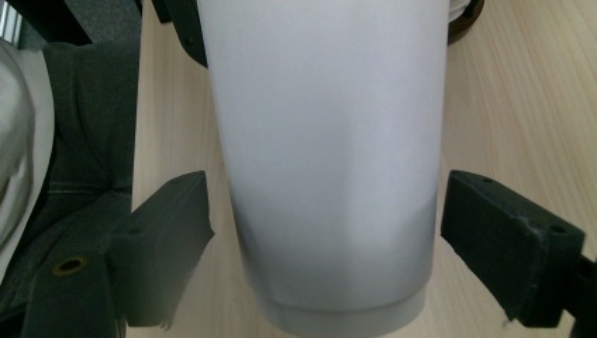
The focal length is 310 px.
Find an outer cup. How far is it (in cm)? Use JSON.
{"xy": [325, 66], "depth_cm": 6.1}
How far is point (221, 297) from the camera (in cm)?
19.9
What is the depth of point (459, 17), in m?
0.236
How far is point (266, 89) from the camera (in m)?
0.066
